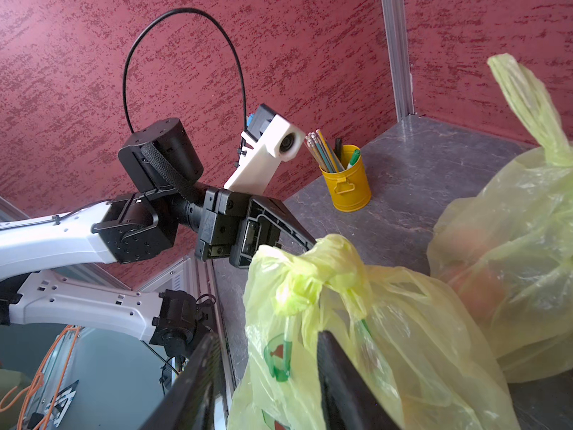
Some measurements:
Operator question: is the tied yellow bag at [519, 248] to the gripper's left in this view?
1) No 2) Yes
1
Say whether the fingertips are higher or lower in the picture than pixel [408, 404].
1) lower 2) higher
2
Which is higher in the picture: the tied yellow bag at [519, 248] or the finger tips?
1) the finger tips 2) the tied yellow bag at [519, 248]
2
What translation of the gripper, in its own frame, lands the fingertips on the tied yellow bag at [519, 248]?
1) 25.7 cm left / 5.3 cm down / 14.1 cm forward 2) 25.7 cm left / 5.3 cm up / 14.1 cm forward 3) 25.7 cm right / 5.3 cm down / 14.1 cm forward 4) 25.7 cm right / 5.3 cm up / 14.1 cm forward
3
